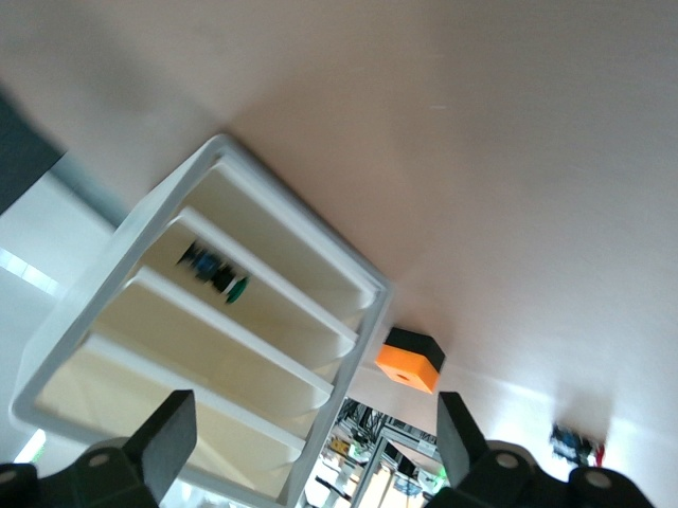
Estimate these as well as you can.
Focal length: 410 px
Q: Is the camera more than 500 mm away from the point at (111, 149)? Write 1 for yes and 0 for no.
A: 1
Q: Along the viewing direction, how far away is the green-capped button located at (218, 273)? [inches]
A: I'd estimate 18.3 in.
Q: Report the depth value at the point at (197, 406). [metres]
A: 0.405 m from the camera.
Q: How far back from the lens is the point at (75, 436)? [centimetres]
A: The point at (75, 436) sits about 32.5 cm away.
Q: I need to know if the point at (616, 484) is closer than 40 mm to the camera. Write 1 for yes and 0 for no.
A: 0
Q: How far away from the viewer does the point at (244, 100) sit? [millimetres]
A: Approximately 358 mm.
